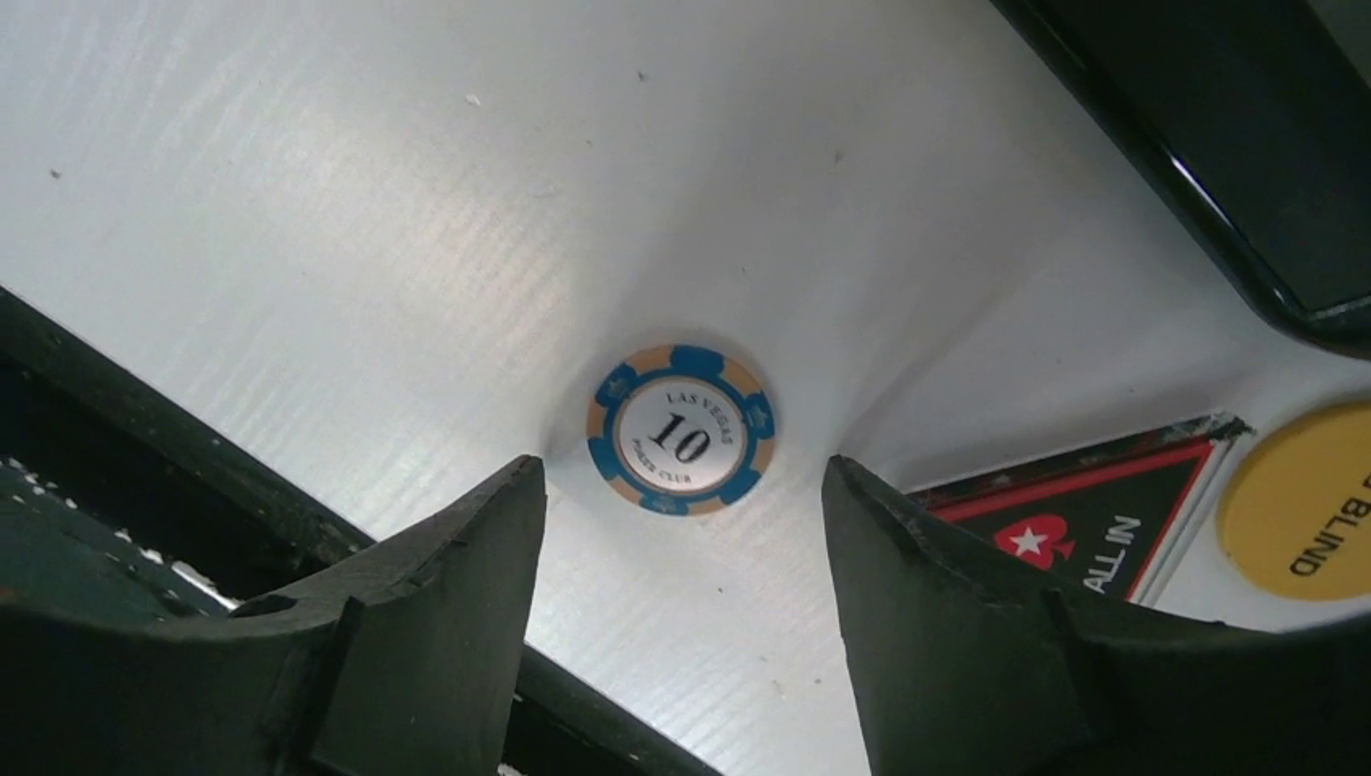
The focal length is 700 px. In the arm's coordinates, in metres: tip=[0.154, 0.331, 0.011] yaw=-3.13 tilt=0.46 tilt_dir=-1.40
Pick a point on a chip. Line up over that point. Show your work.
Chip: pixel (683, 419)
Going straight down, the gripper lands at: (685, 457)
Error right in the picture ≈ -0.001 m
Error up in the picture ≈ 0.009 m
Picture right, in the arm's axes = (cos(yaw), sin(yaw)) = (cos(-3.13), sin(-3.13)) = (-1.000, -0.012)
Picture up, in the arm's axes = (-sin(yaw), cos(yaw)) = (0.012, -1.000)
Move = error right × picture right + error up × picture up = -0.001 × (-1.000, -0.012) + 0.009 × (0.012, -1.000) = (0.001, -0.009) m
Goal = tip + move = (0.154, 0.331) + (0.001, -0.009) = (0.155, 0.322) m
Distance to move = √(0.001² + (-0.009)²) = 0.009 m
Already lined up (within 0.02 m)? 0.009 < 0.02, so yes
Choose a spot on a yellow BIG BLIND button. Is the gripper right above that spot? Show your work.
Yellow BIG BLIND button: pixel (1297, 500)
Going straight down, the gripper lands at: (685, 457)
Error right in the picture ≈ 0.128 m
Error up in the picture ≈ -0.003 m
Picture right, in the arm's axes = (cos(yaw), sin(yaw)) = (cos(-3.13), sin(-3.13)) = (-1.000, -0.012)
Picture up, in the arm's axes = (-sin(yaw), cos(yaw)) = (0.012, -1.000)
Move = error right × picture right + error up × picture up = 0.128 × (-1.000, -0.012) + (-0.003) × (0.012, -1.000) = (-0.128, 0.001) m
Goal = tip + move = (0.154, 0.331) + (-0.128, 0.001) = (0.026, 0.332) m
Distance to move = √((-0.128)² + 0.001²) = 0.128 m
Lined up (within 0.02 m)? 0.128 ≥ 0.02, so no
